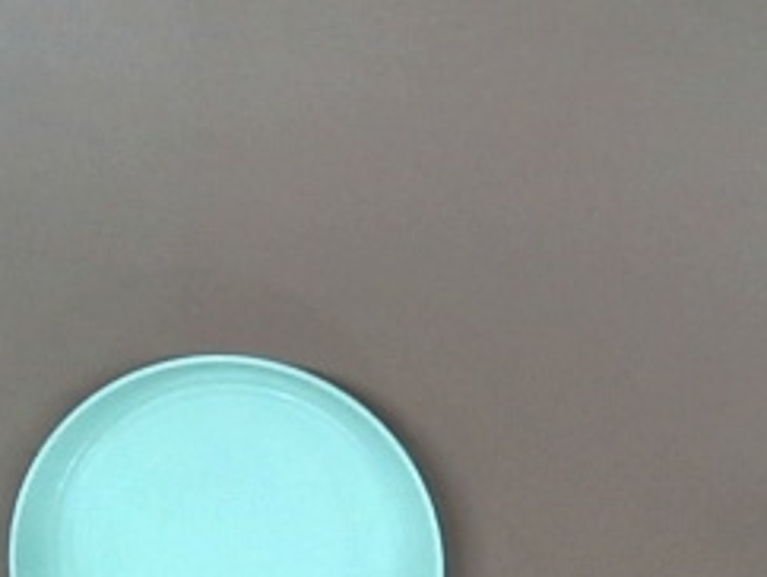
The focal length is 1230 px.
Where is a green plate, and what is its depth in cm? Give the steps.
Location: (229, 565)
Edges: (11, 565), (445, 565)
Span in pixels = 445 - 11 = 434 px
True span ≈ 20.0 cm
Depth = focal length · true span / span in pixels = 1230 · 20.0 / 434 = 56.7 cm
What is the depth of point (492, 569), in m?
0.58
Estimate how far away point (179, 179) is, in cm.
55.6
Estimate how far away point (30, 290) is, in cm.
56.7
